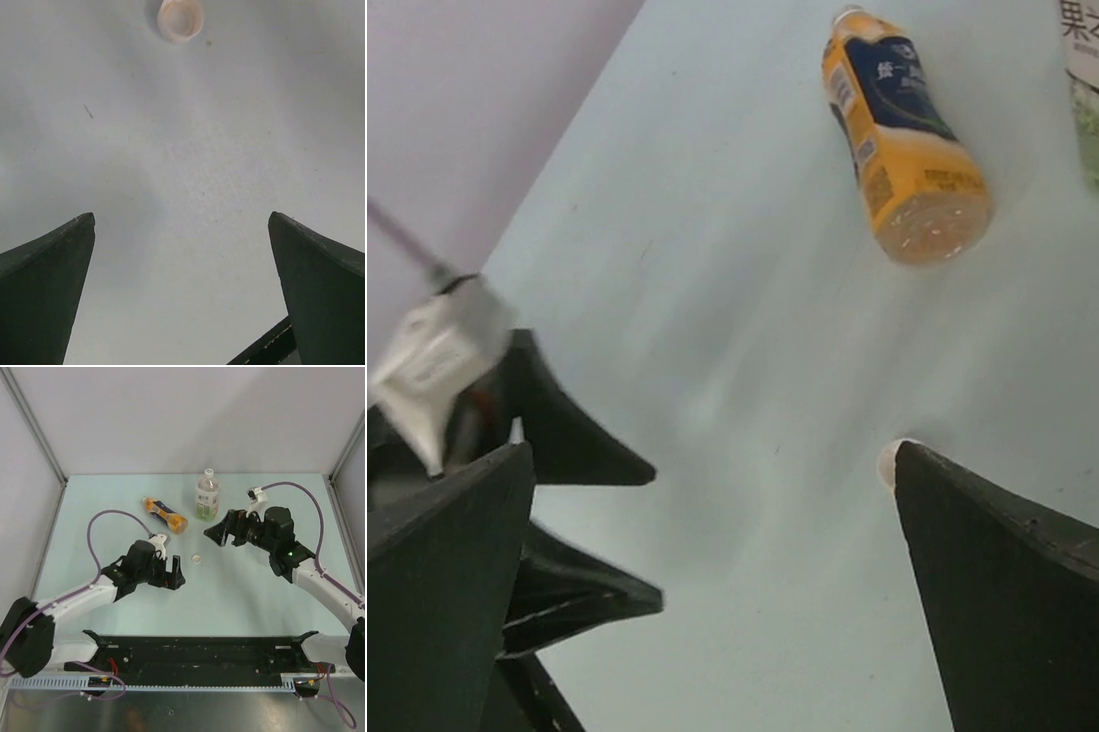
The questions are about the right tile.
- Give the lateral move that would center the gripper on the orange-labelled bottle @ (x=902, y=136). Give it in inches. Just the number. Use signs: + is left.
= -4.4
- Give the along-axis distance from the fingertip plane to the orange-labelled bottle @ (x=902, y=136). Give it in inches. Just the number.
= 10.5
